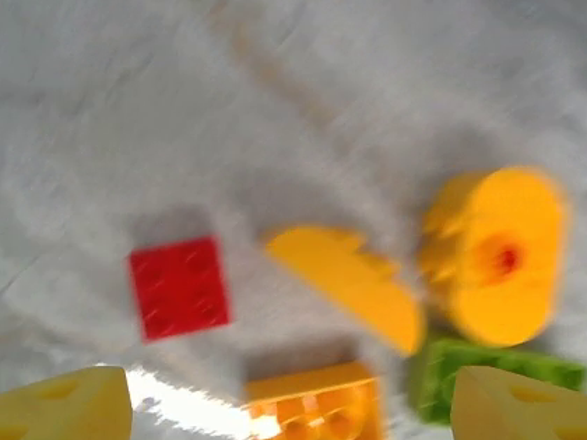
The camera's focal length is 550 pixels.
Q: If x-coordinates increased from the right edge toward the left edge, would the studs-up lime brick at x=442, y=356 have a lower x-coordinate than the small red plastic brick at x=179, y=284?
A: Yes
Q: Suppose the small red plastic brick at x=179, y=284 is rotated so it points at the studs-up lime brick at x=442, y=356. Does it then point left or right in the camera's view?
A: Right
